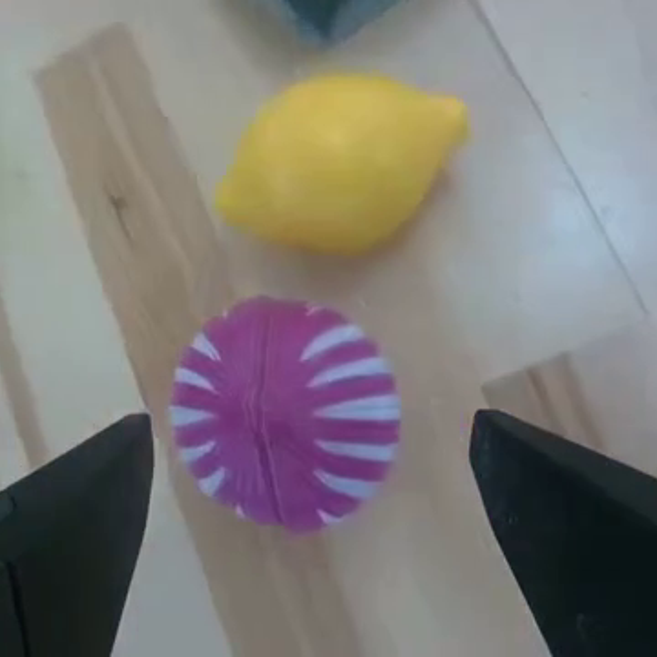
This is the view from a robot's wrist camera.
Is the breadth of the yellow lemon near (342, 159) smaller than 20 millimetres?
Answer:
No.
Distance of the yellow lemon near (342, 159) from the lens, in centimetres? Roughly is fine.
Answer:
13 centimetres.
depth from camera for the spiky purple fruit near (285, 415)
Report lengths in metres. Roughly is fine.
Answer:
0.12 metres.
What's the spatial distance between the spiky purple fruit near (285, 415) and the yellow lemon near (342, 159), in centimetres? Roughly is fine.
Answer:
6 centimetres.
